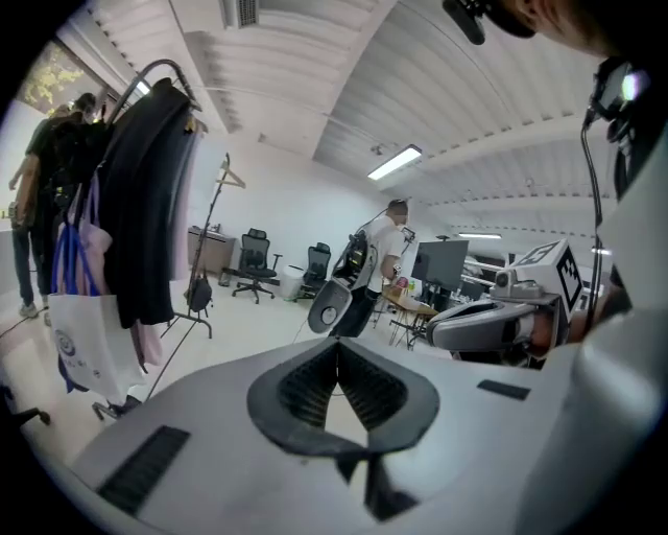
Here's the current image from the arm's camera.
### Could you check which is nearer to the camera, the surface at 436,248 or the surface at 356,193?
the surface at 436,248

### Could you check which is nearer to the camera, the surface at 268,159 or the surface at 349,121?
the surface at 349,121

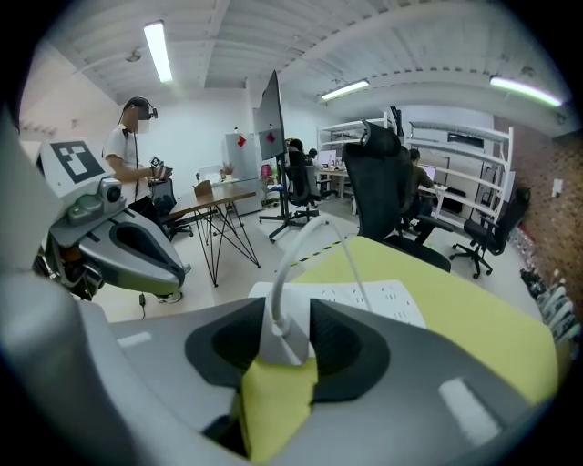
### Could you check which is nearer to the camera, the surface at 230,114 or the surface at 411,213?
the surface at 411,213

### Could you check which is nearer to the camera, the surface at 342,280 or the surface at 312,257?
the surface at 342,280

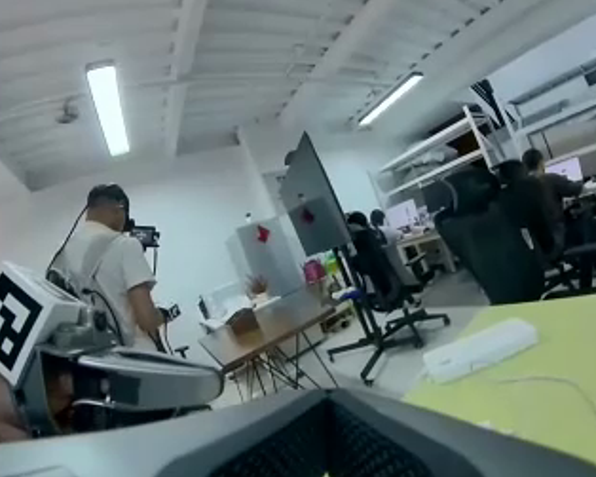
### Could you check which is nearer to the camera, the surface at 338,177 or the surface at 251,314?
the surface at 251,314

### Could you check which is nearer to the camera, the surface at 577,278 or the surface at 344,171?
the surface at 577,278

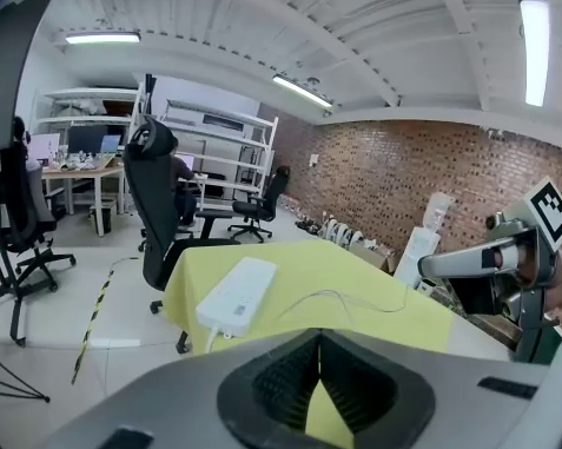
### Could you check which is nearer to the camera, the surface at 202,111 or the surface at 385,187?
the surface at 385,187

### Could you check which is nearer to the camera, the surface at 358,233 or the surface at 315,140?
the surface at 358,233

